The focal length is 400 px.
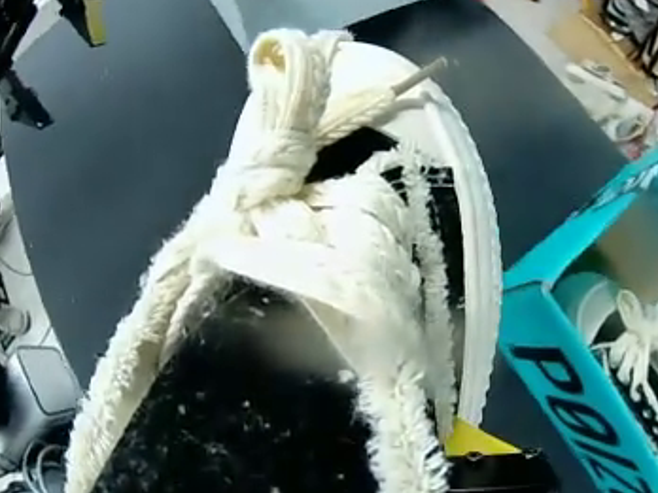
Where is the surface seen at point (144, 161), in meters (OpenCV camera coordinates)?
(-0.217, -0.098, 0.421)

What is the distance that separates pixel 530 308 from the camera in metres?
0.238

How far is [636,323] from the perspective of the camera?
267 mm

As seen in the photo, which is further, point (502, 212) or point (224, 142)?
point (224, 142)

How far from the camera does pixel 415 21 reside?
447 mm

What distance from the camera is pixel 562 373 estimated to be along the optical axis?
0.241 metres

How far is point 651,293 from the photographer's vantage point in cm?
34.2

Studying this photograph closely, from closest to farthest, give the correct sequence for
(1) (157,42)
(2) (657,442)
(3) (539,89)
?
(2) (657,442) → (3) (539,89) → (1) (157,42)

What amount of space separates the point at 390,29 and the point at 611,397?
0.462 m

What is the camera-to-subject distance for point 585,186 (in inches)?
15.05

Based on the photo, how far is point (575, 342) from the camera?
0.663ft

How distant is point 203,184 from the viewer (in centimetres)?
40.8

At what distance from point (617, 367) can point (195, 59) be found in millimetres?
574

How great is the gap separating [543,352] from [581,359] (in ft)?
0.161

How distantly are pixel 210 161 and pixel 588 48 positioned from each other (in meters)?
1.580

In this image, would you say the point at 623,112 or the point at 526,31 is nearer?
the point at 623,112

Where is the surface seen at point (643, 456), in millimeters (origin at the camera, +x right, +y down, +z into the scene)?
(208, 146, 181)

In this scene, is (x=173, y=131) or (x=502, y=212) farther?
(x=173, y=131)

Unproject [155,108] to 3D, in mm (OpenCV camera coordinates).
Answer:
(-219, -166, 437)

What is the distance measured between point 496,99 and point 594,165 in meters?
0.143

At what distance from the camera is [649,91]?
114.6cm

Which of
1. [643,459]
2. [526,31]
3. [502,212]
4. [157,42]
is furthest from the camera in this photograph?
[526,31]

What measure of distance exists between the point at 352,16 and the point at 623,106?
1.310 m
